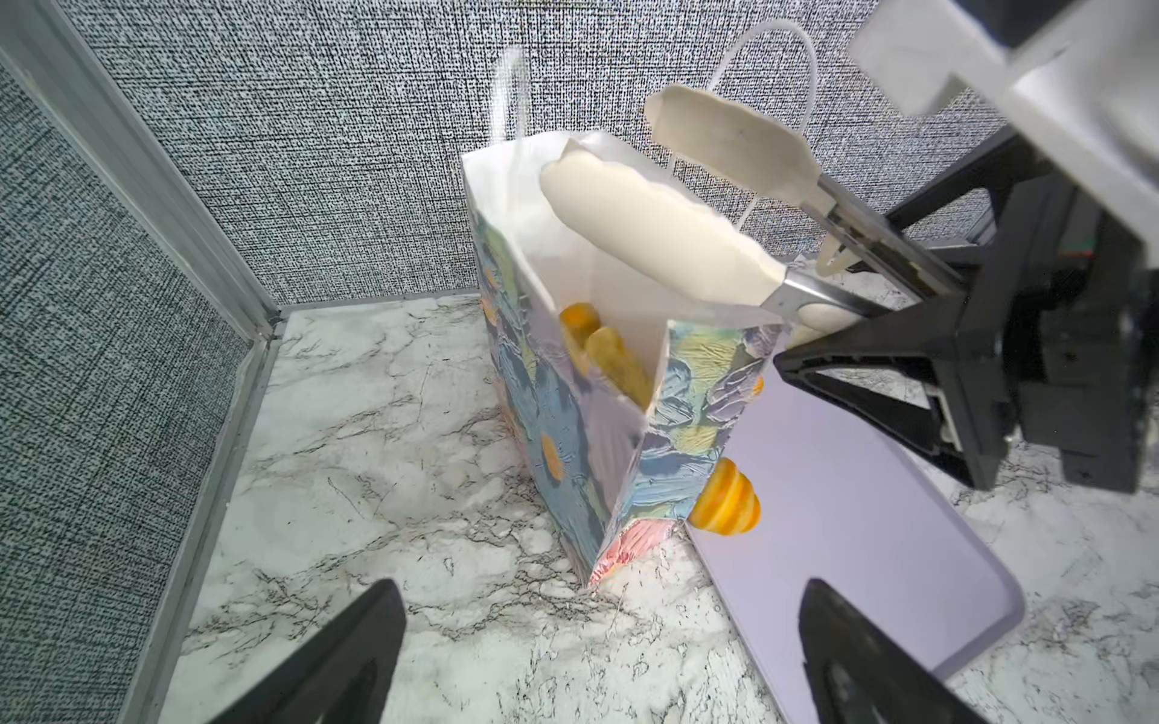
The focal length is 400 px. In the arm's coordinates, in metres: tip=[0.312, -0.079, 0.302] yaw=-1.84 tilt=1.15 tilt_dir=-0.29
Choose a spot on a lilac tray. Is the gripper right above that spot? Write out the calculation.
Lilac tray: at (859, 523)
Where the gripper would land: (572, 686)
Gap right in the picture: about 0.286 m
Gap up in the picture: about 0.124 m
Picture right, in the arm's axes = (cos(yaw), sin(yaw)) = (cos(-1.84), sin(-1.84)) = (-0.266, -0.964)
Picture up, in the arm's axes = (-sin(yaw), cos(yaw)) = (0.964, -0.266)
Move = gap right * picture right + gap up * picture up = 0.286 * (-0.266, -0.964) + 0.124 * (0.964, -0.266) = (0.043, -0.309) m
Goal = tip + move = (0.312, -0.079) + (0.043, -0.309) = (0.355, -0.388) m
Distance to move = sqrt(0.043^2 + (-0.309)^2) = 0.312 m
Lined up (within 0.02 m)? 0.312 >= 0.02, so no
